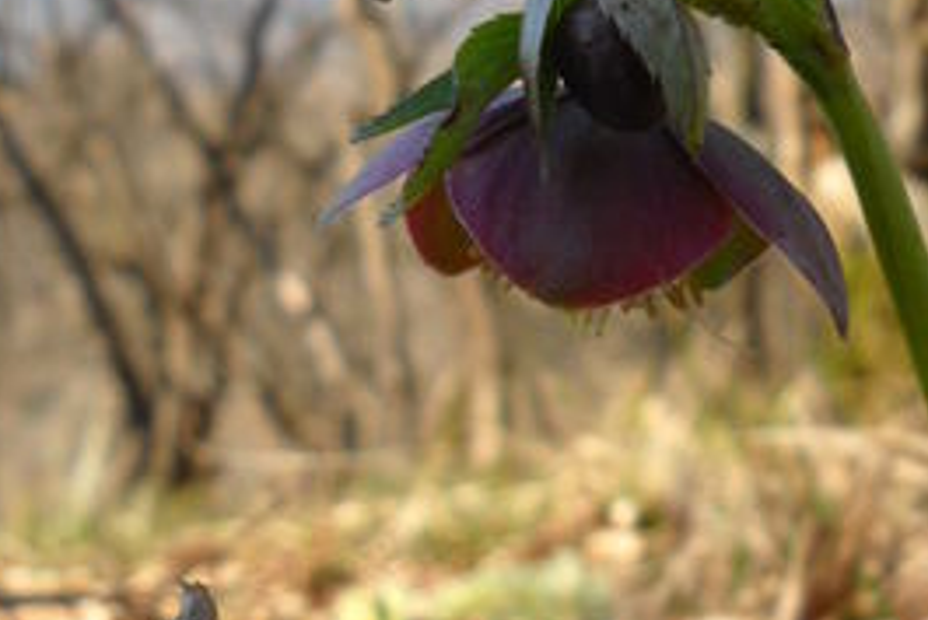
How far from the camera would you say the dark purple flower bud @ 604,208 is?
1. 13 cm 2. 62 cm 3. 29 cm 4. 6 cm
3
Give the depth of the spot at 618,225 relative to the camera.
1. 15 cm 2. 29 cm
2
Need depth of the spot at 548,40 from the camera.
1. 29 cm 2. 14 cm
1
